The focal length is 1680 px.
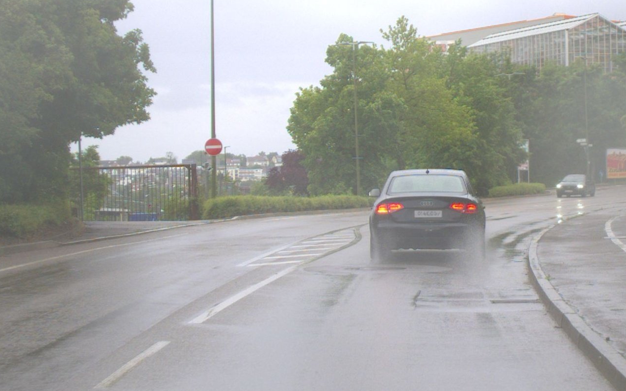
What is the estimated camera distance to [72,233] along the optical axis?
108 feet

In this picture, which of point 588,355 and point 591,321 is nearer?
point 588,355

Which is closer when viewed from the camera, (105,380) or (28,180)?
(105,380)

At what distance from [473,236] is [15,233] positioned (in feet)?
28.6

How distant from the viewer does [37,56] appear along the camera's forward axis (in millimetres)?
30211

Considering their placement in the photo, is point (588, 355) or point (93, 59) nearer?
point (588, 355)

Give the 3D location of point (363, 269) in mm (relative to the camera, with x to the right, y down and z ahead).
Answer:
(683, 995, 22634)

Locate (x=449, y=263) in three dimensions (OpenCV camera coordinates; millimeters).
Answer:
(1983, 975, 24290)

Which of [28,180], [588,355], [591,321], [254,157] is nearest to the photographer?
[588,355]

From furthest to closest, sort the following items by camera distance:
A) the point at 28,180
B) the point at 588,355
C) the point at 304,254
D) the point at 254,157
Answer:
the point at 254,157 → the point at 28,180 → the point at 304,254 → the point at 588,355

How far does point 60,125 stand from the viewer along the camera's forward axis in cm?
3712

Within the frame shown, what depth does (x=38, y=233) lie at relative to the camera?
2990 cm

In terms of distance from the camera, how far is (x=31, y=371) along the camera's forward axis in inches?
460

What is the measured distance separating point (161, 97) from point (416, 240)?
47.7 feet

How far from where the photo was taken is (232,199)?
5564 cm

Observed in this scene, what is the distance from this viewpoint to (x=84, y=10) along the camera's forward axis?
35.6m

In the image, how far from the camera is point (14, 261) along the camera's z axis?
990 inches

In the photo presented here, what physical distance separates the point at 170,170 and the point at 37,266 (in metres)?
32.4

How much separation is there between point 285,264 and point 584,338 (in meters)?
11.1

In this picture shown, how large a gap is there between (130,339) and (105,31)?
71.1ft

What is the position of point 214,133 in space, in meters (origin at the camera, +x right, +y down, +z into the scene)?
(-3.31, -2.06, 56.37)

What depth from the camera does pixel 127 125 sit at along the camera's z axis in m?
35.6

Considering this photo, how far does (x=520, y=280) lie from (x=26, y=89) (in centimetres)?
1281
